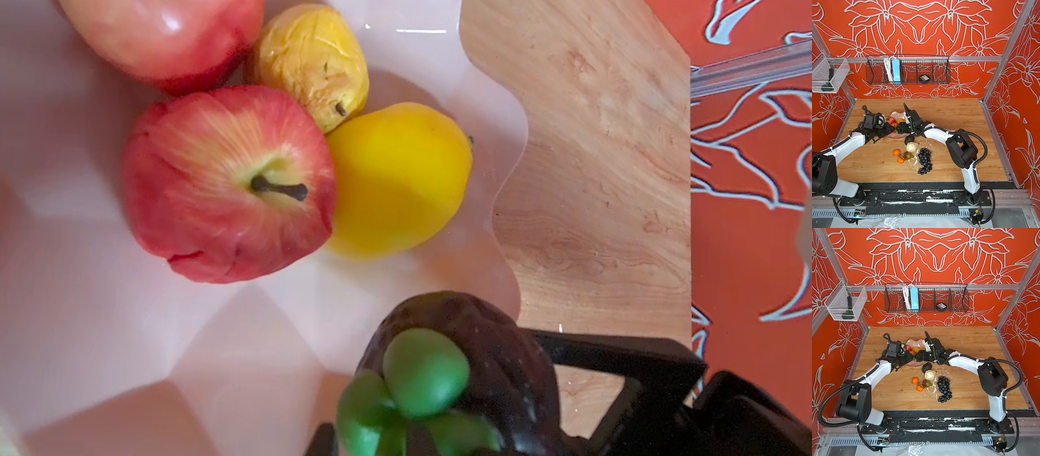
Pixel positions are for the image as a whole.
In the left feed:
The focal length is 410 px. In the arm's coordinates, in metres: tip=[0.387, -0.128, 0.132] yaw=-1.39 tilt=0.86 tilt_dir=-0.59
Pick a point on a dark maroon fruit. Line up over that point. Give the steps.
Dark maroon fruit: pixel (502, 357)
Spot straight below the gripper: (340, 428)
Gap right in the image ≈ 0.037 m
Gap up in the image ≈ 0.015 m
Image right, in the arm's axes = (cos(yaw), sin(yaw)) = (cos(-1.39), sin(-1.39)) = (0.180, -0.984)
Image up, in the arm's axes = (-sin(yaw), cos(yaw)) = (0.984, 0.180)
Move = gap right · image right + gap up · image up = 0.037 · (0.180, -0.984) + 0.015 · (0.984, 0.180) = (0.021, -0.034) m
New position = tip + move = (0.387, -0.128) + (0.021, -0.034) = (0.408, -0.162) m
Length of the move = √(0.021² + (-0.034)²) = 0.040 m
Lined up before moving (within 0.02 m)? 0.040 ≥ 0.02, so no
